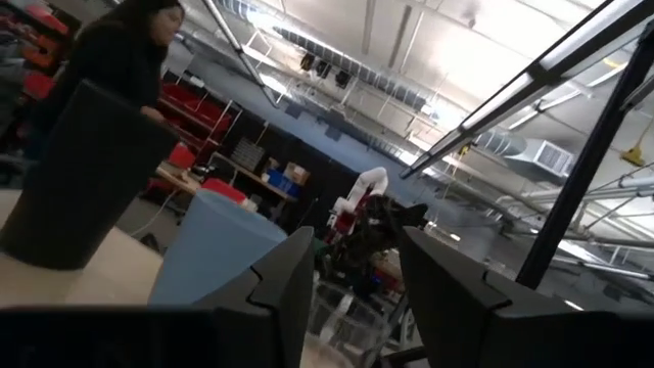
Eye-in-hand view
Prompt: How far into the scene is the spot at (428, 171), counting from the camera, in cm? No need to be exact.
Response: 511 cm, roughly.

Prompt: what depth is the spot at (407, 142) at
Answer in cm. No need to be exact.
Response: Roughly 509 cm.

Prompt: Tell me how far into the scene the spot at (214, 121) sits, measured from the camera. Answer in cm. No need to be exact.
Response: I'd say 506 cm.

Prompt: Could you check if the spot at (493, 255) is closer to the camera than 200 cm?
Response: nope

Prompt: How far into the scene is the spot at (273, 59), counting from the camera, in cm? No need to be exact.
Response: Approximately 514 cm.

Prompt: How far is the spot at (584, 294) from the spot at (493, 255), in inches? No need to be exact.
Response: Around 49 in.

